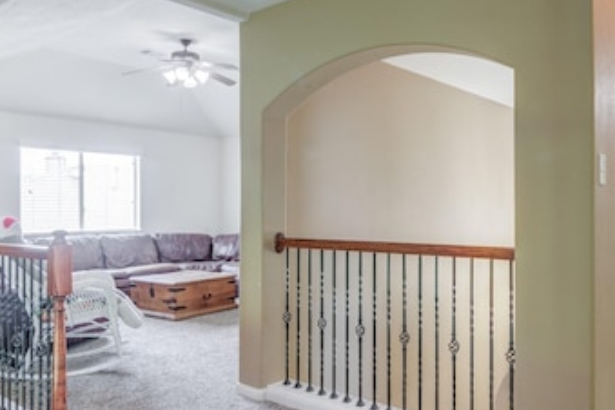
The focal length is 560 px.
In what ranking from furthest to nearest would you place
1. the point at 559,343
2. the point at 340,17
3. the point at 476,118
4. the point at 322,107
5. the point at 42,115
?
the point at 42,115 > the point at 476,118 > the point at 322,107 > the point at 340,17 > the point at 559,343

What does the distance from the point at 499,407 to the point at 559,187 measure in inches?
143

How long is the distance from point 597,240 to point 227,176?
7.96 metres

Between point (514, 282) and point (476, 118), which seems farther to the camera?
point (476, 118)

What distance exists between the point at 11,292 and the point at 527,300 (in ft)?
9.69

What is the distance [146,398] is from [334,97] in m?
2.55

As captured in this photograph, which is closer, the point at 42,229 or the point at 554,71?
the point at 554,71

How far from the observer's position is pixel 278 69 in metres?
3.39

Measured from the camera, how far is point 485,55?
7.86ft

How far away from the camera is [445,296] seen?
16.5 feet

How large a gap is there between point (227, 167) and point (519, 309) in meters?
7.75

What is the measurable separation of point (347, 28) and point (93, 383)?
2846 millimetres

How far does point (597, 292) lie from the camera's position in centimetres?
207

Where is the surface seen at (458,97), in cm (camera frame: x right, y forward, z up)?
(154, 554, 110)

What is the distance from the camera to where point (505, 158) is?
5.98 meters

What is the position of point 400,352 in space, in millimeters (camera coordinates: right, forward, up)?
(808, 4747, -1264)

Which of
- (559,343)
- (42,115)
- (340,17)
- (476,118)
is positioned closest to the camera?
(559,343)

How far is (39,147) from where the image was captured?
7.74 m

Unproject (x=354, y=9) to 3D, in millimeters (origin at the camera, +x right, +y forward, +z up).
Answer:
(260, 2946, 1023)

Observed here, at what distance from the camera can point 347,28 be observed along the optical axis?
9.78ft

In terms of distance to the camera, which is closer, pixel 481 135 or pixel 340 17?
pixel 340 17

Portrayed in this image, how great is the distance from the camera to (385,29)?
278cm

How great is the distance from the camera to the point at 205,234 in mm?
9004
